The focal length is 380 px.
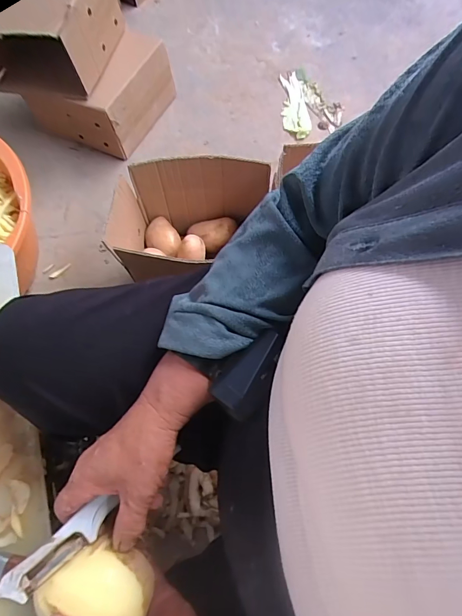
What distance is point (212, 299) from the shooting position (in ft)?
1.011

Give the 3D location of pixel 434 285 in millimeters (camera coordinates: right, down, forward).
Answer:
(81, -9, 151)

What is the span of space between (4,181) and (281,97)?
0.749 meters

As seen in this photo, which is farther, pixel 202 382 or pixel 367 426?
pixel 202 382

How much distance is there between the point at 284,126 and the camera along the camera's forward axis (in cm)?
104.8

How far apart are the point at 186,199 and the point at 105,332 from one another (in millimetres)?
461

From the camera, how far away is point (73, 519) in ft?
1.022

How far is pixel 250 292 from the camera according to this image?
30.5cm

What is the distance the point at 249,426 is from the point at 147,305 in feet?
0.509

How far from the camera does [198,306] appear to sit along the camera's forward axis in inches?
12.19

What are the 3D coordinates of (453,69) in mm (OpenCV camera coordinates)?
(107, -115, 184)

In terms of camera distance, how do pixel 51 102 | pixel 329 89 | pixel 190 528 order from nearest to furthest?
pixel 190 528
pixel 51 102
pixel 329 89

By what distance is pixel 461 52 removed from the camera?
0.598 ft

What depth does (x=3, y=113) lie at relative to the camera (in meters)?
1.056

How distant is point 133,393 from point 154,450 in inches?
2.77

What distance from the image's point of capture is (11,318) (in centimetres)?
37.0

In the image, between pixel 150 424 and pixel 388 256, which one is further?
pixel 150 424

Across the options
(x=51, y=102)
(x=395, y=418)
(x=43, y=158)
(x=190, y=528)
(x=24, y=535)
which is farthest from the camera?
(x=43, y=158)

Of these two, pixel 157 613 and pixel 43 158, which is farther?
pixel 43 158

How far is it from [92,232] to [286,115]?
619 millimetres

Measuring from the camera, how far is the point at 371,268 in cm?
17.9

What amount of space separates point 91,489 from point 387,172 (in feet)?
1.017

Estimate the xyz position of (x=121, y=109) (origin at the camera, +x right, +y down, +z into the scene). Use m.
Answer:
(-0.257, -0.468, 0.902)
